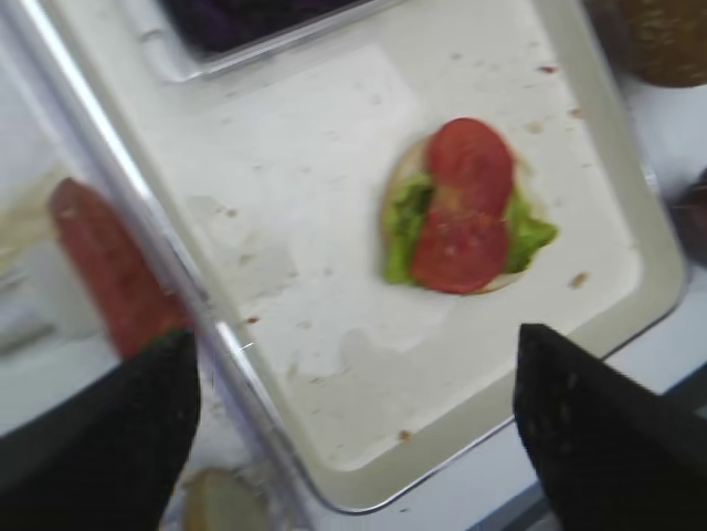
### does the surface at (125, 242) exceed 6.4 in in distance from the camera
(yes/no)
Yes.

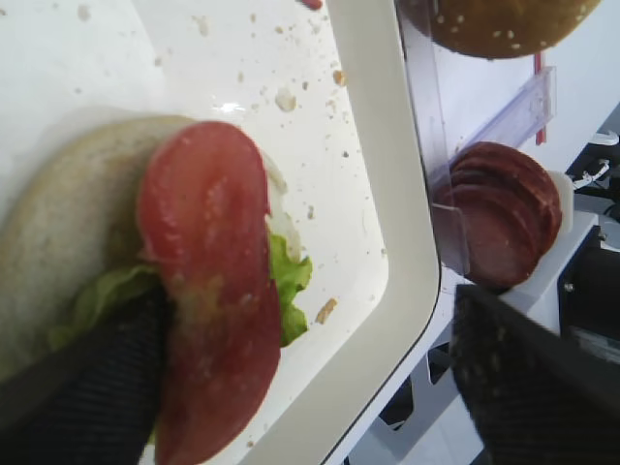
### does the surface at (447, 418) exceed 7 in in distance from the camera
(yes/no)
Yes.

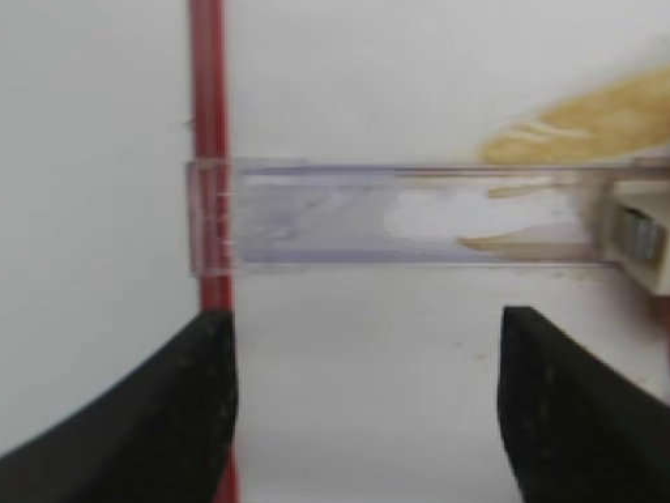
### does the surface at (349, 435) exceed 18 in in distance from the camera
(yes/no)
No.

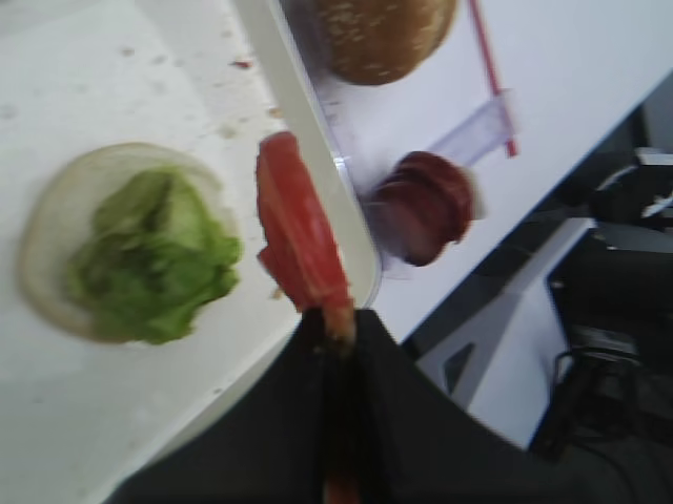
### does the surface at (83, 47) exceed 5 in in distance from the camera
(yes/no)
Yes.

